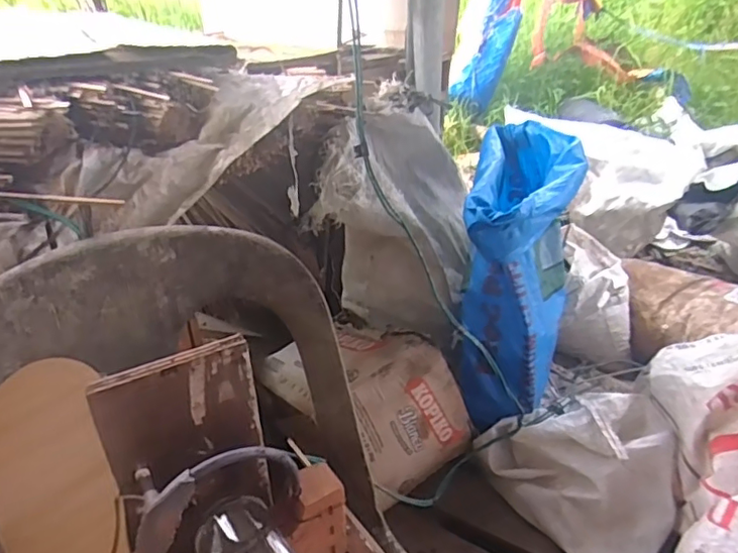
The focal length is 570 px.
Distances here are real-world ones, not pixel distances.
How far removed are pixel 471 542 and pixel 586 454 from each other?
254 mm

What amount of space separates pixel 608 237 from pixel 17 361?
1.96 meters

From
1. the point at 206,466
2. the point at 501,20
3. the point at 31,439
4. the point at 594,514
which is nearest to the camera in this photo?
the point at 206,466

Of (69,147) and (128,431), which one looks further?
(69,147)

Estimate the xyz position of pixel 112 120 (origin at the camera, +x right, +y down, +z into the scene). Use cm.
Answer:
(-31.2, -19.0, 69.3)

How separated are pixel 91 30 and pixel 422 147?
0.68m

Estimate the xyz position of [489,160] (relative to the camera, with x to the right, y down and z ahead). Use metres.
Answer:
(0.246, -0.237, 1.167)

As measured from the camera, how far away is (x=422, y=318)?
122.6cm

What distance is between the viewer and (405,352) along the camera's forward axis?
3.385ft

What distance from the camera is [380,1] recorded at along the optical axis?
5.384 feet

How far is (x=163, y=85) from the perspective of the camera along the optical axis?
742mm

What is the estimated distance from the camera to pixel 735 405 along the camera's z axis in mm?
932

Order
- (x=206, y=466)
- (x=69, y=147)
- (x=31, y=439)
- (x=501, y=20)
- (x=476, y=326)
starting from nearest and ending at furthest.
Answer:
(x=206, y=466) → (x=69, y=147) → (x=31, y=439) → (x=476, y=326) → (x=501, y=20)

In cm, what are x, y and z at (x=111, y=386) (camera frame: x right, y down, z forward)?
(-22.0, 9.5, 48.8)

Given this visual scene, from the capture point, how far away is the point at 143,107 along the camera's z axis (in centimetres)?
71.3

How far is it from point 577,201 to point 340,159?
1.26 metres

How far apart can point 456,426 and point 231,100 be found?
68.9 cm

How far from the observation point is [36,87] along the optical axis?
67.3 cm

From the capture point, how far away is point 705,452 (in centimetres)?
92.1

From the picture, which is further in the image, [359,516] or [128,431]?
[359,516]

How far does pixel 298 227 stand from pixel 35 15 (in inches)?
22.40

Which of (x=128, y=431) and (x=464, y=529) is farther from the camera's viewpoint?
(x=464, y=529)

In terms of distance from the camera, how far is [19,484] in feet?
2.57
